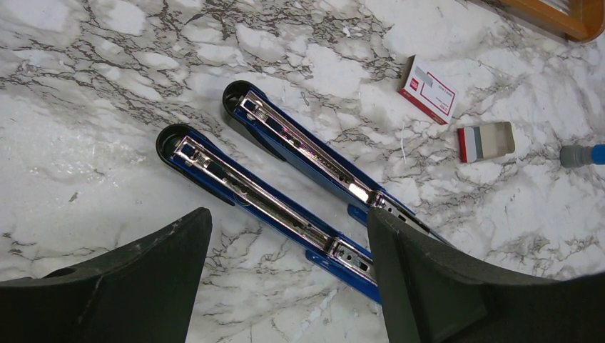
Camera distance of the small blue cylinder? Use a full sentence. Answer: The camera sees the small blue cylinder at a depth of 0.410 metres.
